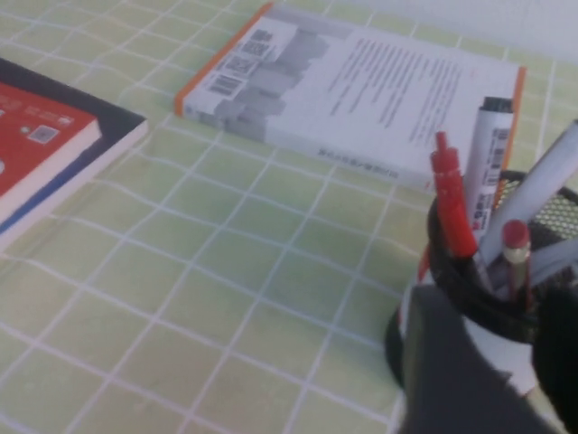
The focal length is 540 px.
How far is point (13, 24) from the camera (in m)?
0.529
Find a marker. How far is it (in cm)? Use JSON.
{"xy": [489, 154], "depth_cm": 24.8}
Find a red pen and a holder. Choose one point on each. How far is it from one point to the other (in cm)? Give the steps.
Red pen: pixel (452, 208), depth ≈ 22.9 cm
Holder: pixel (479, 302), depth ≈ 22.5 cm
Offset across the image ≈ 4.0 cm
Depth offset = 22.9 − 22.5 = 0.4 cm
Straight-line distance = √(offset across the image² + depth offset²) = √(4.0² + 0.4²) = 4.0 cm
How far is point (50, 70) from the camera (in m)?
0.480
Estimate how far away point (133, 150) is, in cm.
41.4
